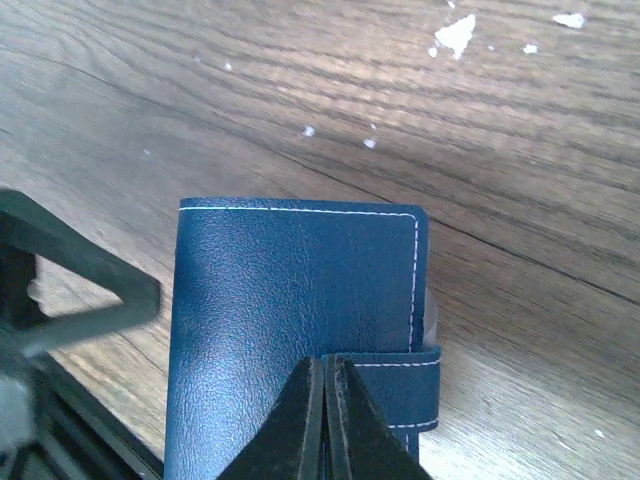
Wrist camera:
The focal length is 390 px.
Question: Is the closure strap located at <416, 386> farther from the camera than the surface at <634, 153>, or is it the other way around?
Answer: The surface at <634, 153>

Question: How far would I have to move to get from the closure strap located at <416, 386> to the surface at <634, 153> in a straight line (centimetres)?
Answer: 11.8 cm

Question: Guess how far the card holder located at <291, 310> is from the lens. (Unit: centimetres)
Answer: 10.3 cm

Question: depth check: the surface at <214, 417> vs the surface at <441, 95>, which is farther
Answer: The surface at <441, 95>

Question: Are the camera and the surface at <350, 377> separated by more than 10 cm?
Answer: No

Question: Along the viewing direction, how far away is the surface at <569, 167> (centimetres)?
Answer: 14.7 cm

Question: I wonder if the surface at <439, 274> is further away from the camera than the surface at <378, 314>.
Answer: Yes

